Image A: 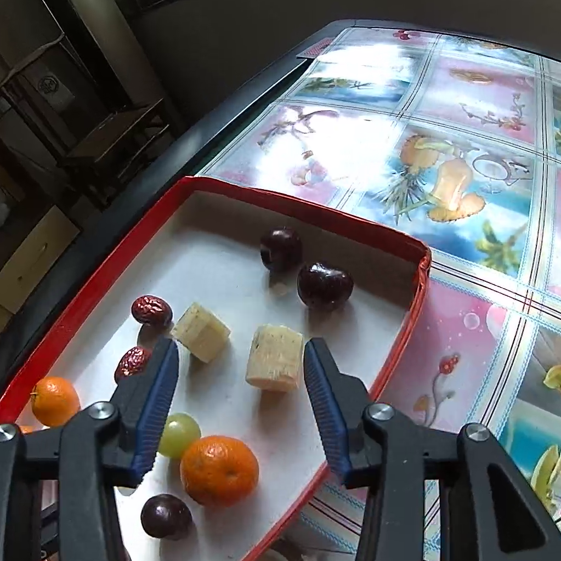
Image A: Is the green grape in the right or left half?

left

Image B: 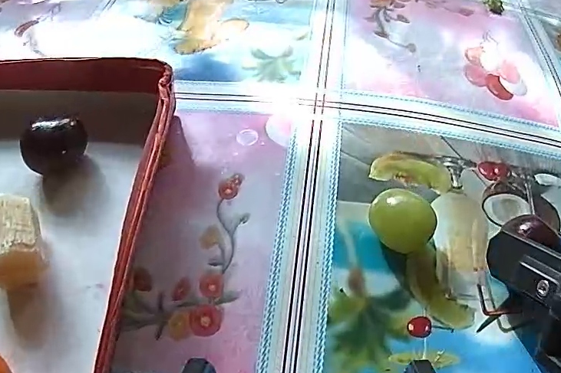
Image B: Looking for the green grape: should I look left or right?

right

